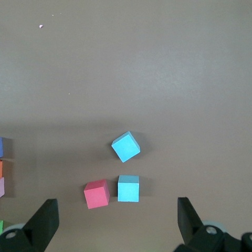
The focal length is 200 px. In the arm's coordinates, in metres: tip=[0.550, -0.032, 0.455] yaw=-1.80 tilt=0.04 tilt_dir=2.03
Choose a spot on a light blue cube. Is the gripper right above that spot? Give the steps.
Light blue cube: at (128, 188)
Going straight down, the gripper lands at: (131, 125)
Gap right in the image ≈ -0.007 m
Gap up in the image ≈ -0.179 m
Image right, in the arm's axes = (cos(yaw), sin(yaw)) = (cos(-1.80), sin(-1.80)) = (-0.227, -0.974)
Image up, in the arm's axes = (-sin(yaw), cos(yaw)) = (0.974, -0.227)
Move = gap right × image right + gap up × image up = -0.007 × (-0.227, -0.974) + (-0.179) × (0.974, -0.227) = (-0.173, 0.047) m
New position = tip + move = (0.550, -0.032) + (-0.173, 0.047) = (0.377, 0.015) m
Length of the move = √((-0.173)² + 0.047²) = 0.179 m
Lined up (within 0.02 m)? 0.179 ≥ 0.02, so no
